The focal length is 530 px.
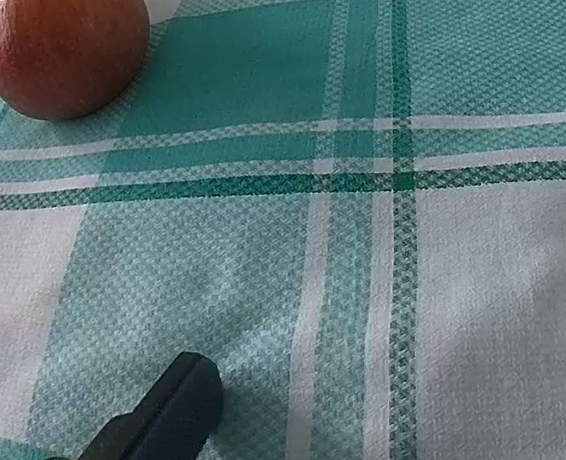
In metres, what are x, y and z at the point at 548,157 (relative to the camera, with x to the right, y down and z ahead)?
(0.071, -0.020, 0.130)

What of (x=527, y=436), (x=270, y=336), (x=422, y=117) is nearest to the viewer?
(x=527, y=436)

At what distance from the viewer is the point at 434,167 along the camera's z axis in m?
0.138

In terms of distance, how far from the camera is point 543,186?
12.5 cm

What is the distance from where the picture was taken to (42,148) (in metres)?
0.189

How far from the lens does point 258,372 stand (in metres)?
0.118

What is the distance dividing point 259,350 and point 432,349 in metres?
0.039

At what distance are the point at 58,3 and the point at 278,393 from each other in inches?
5.65

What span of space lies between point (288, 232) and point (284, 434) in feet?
0.171

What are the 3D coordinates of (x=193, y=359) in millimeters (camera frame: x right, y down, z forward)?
(-20, 27, 110)

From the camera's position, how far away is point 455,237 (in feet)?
0.407

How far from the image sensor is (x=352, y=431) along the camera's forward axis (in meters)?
0.105

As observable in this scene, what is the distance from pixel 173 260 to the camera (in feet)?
0.468

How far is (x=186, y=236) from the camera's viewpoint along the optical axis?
0.146m

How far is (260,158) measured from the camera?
0.510ft

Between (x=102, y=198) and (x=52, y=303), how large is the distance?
3.7cm

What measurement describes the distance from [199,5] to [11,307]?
14.6cm

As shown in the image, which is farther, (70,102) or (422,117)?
(70,102)

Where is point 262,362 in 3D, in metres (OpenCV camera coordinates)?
(-0.006, 0.030, 0.119)

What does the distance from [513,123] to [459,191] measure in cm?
3.1

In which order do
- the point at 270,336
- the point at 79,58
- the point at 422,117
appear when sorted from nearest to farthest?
the point at 270,336 < the point at 422,117 < the point at 79,58

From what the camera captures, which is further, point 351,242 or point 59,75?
point 59,75

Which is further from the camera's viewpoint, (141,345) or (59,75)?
(59,75)
